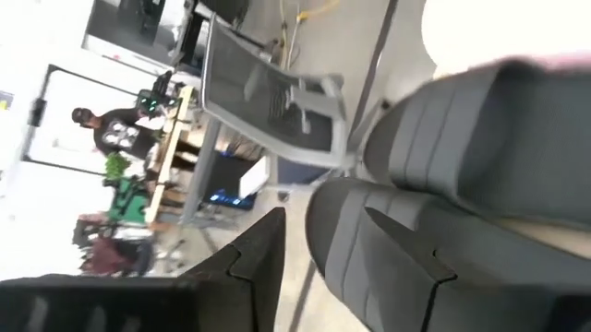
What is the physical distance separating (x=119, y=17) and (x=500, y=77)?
308.2 cm

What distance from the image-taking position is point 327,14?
2395mm

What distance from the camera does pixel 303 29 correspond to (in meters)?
2.699

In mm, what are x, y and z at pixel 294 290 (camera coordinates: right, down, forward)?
(-27, 813, 2007)

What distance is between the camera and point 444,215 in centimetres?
17.8

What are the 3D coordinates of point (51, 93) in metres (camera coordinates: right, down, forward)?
(-2.400, -0.737, 2.877)

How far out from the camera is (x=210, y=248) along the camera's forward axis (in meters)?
3.339

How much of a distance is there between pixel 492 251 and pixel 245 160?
8.611ft

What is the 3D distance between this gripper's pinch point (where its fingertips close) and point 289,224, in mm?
2190

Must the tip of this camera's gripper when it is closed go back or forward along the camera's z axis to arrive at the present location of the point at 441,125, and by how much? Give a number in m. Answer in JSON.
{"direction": "forward", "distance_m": 0.072}

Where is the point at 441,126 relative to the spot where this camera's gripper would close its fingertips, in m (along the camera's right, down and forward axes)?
(0.077, -0.045, 0.072)

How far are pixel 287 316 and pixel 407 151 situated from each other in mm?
2052

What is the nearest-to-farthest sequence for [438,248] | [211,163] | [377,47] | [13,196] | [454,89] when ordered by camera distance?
[438,248] < [454,89] < [377,47] < [211,163] < [13,196]

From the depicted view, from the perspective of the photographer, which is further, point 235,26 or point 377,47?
point 235,26

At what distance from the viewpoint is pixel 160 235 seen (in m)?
3.971

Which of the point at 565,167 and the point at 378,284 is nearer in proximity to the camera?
the point at 378,284

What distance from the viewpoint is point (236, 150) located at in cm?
283.2

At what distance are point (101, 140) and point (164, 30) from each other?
1166mm

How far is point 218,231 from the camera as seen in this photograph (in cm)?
331.0

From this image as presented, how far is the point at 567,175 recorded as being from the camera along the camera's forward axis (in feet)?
0.503

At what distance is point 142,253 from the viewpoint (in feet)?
11.760

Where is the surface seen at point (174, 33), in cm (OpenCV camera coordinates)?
(-113.4, -124.2, 271.5)

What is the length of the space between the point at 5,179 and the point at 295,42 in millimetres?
3129

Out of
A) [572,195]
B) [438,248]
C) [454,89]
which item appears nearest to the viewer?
[438,248]

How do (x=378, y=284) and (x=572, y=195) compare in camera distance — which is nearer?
(x=378, y=284)

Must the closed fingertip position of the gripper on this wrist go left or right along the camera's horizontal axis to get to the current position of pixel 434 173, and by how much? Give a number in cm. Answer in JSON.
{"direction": "right", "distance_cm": 7.2}

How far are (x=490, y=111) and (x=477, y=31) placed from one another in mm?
79
